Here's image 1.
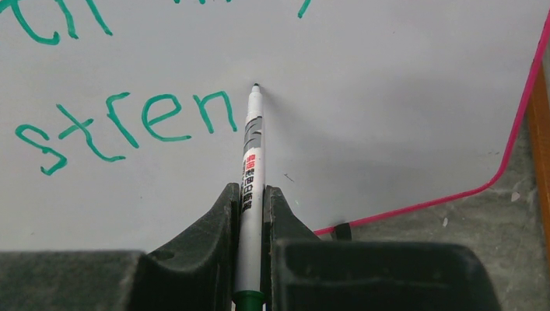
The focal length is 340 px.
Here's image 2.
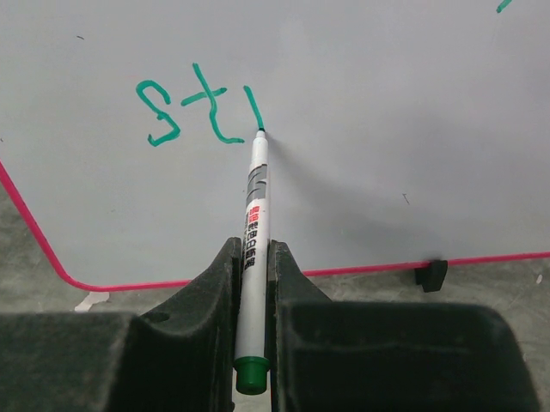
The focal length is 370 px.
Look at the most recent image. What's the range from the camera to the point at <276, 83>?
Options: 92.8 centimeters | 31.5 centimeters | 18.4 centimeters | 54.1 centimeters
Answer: 18.4 centimeters
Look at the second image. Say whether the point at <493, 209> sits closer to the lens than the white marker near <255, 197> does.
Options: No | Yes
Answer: No
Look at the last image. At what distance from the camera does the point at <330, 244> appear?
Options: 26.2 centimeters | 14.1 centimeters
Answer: 26.2 centimeters
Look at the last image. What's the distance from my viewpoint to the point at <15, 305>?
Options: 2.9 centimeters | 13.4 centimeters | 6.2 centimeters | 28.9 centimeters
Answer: 28.9 centimeters
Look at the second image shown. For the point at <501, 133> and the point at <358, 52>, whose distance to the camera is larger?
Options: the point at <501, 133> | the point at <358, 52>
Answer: the point at <501, 133>
